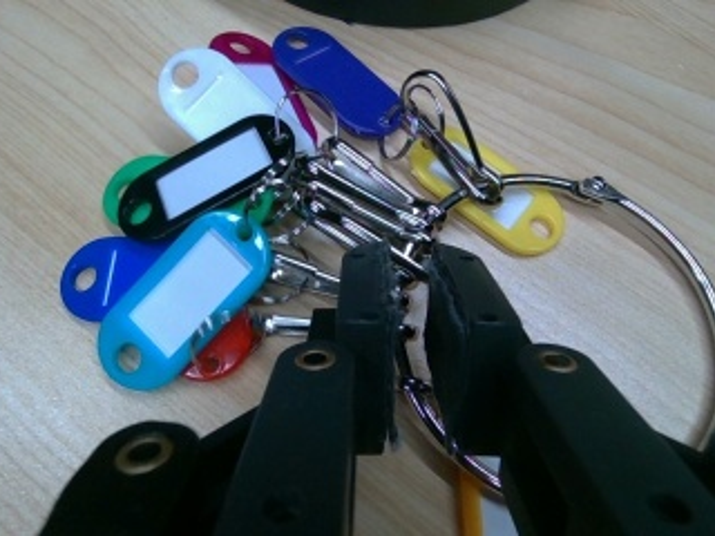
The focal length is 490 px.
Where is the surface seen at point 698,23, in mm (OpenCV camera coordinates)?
(118, -85, 164)

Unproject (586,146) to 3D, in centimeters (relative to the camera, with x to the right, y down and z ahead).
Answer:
(6.9, -3.6, 14.3)

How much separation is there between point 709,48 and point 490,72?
0.08m

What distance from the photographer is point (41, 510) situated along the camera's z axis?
0.338 feet

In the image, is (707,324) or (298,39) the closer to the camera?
(707,324)

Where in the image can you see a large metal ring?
(680, 255)

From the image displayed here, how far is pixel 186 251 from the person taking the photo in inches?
4.40

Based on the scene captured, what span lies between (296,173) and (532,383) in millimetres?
74

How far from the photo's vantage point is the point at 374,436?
75mm

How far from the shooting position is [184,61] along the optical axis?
0.13 meters

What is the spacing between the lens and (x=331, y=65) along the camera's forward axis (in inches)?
5.61

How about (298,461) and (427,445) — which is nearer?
(298,461)

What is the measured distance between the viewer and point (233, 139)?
121mm

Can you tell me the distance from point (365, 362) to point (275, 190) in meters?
0.06

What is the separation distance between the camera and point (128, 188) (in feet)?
0.41

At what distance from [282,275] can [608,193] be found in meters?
0.09

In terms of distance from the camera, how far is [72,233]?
127 millimetres

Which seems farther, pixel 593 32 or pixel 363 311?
pixel 593 32
